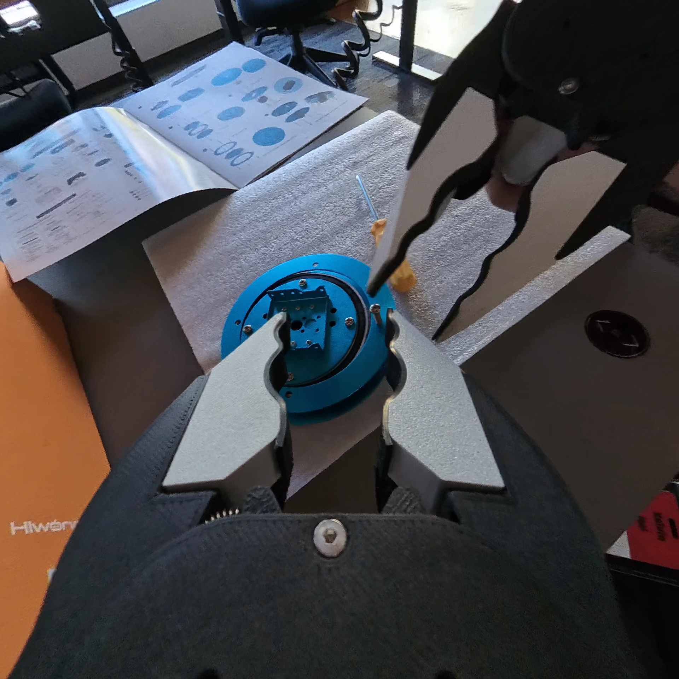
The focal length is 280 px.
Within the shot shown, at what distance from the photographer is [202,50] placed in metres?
2.339

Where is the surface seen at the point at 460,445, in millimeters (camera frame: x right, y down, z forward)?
(30, 26, 70)

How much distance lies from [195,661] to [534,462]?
0.072m

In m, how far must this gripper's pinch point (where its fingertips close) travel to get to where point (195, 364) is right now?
0.128

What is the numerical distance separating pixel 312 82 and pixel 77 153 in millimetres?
305

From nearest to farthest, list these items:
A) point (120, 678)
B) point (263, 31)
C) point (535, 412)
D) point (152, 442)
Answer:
1. point (120, 678)
2. point (152, 442)
3. point (535, 412)
4. point (263, 31)

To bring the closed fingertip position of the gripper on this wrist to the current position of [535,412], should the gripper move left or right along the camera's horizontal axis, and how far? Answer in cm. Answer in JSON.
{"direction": "right", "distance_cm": 11.8}

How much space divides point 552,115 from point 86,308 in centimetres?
35.0

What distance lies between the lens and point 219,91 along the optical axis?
15.83 inches

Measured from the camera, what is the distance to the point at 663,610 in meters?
0.200

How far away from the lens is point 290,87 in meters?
0.393

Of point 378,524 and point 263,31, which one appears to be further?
point 263,31

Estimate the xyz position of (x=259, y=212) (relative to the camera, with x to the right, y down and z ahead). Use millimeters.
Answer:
(-78, -125, 280)

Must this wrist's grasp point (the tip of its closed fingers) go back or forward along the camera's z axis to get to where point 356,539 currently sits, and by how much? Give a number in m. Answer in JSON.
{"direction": "back", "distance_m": 0.103}

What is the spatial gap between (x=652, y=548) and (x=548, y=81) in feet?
1.030

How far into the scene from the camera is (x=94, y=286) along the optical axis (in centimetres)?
26.5

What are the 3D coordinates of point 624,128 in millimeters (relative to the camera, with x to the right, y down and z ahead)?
(111, -82, 111)

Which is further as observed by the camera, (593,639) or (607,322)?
(607,322)

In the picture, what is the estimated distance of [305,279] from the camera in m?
0.208

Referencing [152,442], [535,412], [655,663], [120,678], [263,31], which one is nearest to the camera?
[120,678]

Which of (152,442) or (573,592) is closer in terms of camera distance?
(573,592)

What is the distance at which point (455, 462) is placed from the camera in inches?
2.61

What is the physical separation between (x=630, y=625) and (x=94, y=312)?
48.2 centimetres

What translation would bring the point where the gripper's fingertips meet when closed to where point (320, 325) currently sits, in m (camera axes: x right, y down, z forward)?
(-0.012, 0.005, 0.031)

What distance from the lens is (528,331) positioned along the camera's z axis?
0.193 m

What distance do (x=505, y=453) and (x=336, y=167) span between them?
0.311m

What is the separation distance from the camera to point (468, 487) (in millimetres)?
62
